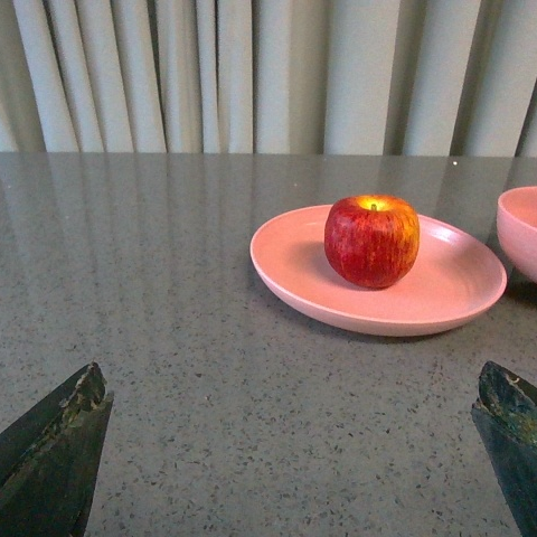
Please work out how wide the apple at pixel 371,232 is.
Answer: 6.7 cm
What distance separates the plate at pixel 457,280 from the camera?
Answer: 35.3 cm
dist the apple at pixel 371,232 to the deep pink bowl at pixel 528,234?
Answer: 10.8 cm
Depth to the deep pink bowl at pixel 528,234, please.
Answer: 30.7 cm
